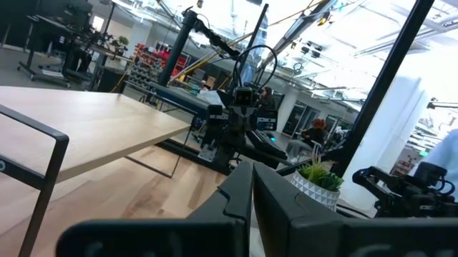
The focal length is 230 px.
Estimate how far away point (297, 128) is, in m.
3.99
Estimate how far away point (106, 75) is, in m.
3.19
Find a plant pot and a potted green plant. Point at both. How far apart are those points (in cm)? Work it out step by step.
Plant pot: at (326, 197), depth ≈ 60.4 cm
Potted green plant: at (315, 181), depth ≈ 61.2 cm
Offset across the image ≈ 4.7 cm
Depth offset = 61.2 − 60.4 = 0.8 cm
Straight-line distance = √(offset across the image² + depth offset²) = √(4.7² + 0.8²) = 4.8 cm
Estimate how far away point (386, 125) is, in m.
3.27
